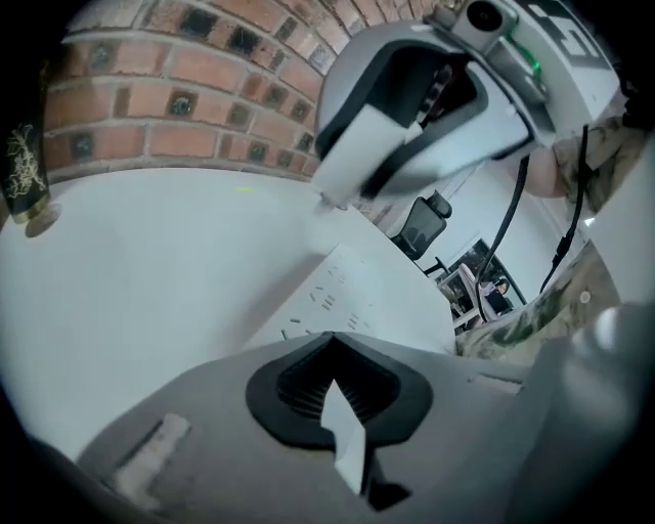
Okay, the surface at <219, 164> versus the surface at <392, 213>: which one's closer to the camera?
the surface at <219, 164>
Kindly provide the distance between the surface at <269, 162> and the surface at <406, 246>.
117.6 centimetres
distance the surface at <367, 215> and the surface at <219, 164>
113.5 centimetres
Length of the straight line joining the surface at <272, 122> and the surface at <470, 282>?
137.3 centimetres
Who's closer to the camera, the surface at <406, 246> or the surface at <269, 162>?
the surface at <269, 162>
Give me the range from the camera to the surface at <470, 282>.
87.8 centimetres
